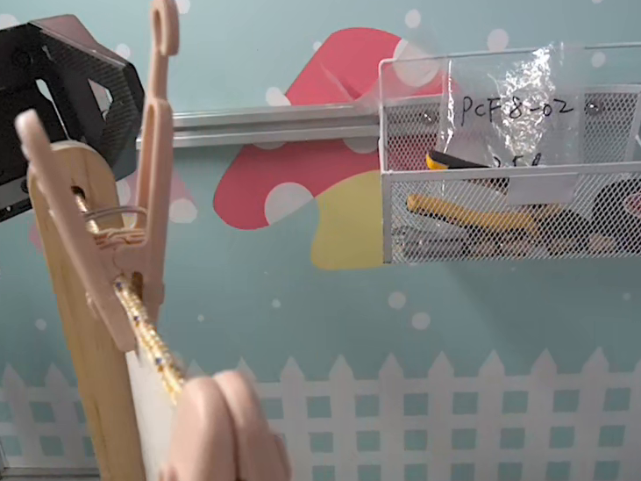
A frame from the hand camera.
camera range to point column 269, row 162 = 25.2 inches
more distant of point column 231, row 97 / point column 98, row 173 = Point column 231, row 97
point column 393, row 150 depth (from camera) = 22.1 inches
camera range to point column 409, row 435 = 28.7 inches
point column 64, row 30 distance from viewpoint = 9.7 inches
